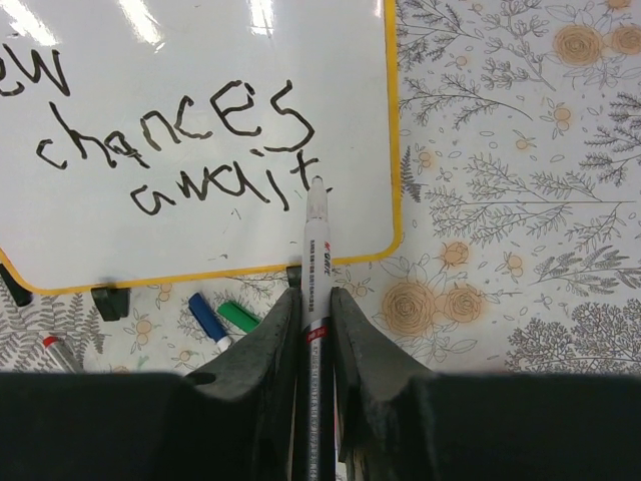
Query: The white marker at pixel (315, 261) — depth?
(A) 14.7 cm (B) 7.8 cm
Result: A
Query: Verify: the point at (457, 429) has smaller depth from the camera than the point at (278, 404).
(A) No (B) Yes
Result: B
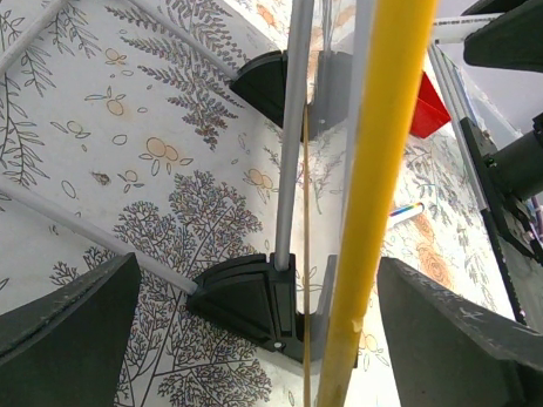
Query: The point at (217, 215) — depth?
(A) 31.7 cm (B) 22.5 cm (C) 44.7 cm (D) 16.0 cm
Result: B
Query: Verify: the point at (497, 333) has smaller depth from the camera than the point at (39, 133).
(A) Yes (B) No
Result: A
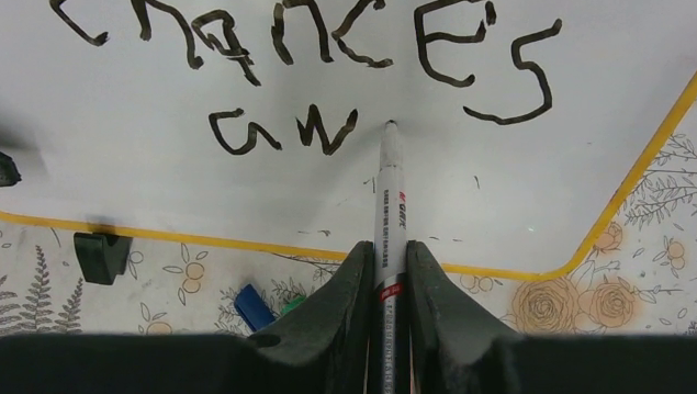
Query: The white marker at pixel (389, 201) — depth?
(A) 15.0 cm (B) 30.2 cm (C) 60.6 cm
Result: A
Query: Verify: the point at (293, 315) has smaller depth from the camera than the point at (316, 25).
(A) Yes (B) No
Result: A
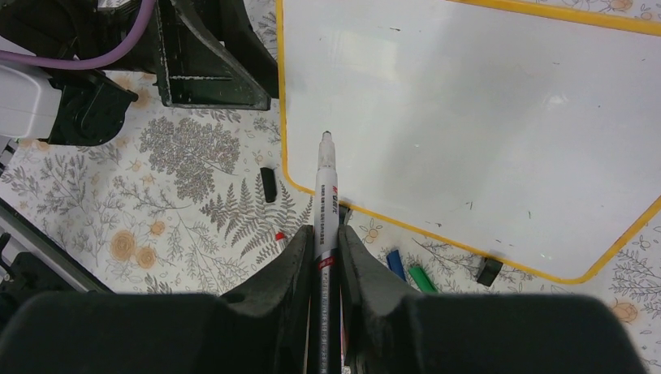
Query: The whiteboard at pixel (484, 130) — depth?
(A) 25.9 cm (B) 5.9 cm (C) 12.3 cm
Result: A
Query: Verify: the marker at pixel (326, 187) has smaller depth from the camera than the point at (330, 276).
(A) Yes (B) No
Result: B
